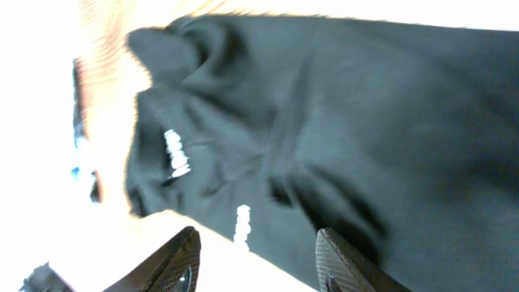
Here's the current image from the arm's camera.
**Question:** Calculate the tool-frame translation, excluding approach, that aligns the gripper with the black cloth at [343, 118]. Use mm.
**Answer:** 47mm to the right, then 25mm up

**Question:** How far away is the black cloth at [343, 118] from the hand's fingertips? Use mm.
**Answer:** 83mm

